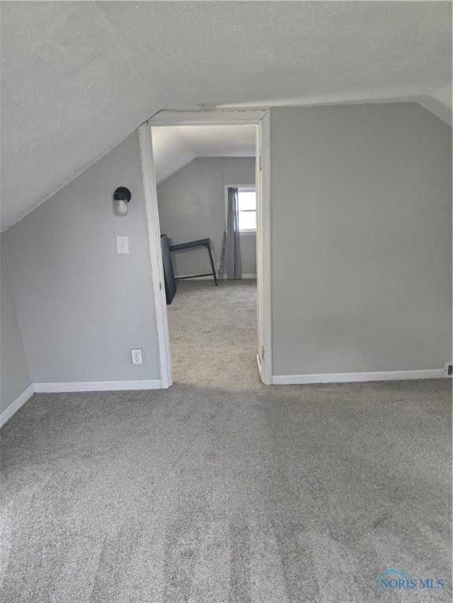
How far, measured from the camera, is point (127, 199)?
7.23ft

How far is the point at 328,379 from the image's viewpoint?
260 centimetres

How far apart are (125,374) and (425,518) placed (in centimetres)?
202

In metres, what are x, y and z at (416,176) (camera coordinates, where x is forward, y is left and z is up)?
(2.24, -1.27, 0.84)

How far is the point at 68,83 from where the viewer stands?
114 centimetres

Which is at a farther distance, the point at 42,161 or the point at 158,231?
the point at 158,231

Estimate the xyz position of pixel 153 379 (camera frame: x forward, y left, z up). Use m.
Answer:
(2.59, 0.56, -0.60)

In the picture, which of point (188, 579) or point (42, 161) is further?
point (42, 161)

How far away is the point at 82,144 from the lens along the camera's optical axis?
1728 mm

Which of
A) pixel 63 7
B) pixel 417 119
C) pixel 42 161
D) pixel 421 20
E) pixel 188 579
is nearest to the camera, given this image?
pixel 63 7

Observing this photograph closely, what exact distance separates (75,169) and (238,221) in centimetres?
431

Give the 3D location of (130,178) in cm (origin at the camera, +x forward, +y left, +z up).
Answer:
(221, 63, 81)

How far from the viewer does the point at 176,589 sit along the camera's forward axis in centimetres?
122

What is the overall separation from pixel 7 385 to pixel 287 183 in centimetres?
236

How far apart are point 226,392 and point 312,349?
0.73 metres

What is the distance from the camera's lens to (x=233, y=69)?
1.41 meters

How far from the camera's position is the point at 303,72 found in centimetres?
147

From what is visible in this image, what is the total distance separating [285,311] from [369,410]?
0.86m

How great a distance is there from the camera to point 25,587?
124 centimetres

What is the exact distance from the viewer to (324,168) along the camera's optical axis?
2229mm

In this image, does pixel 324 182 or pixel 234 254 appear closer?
pixel 324 182

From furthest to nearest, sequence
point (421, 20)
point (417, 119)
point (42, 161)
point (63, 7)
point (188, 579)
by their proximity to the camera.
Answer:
point (417, 119)
point (42, 161)
point (188, 579)
point (421, 20)
point (63, 7)

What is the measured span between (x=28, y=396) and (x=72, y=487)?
44.2 inches
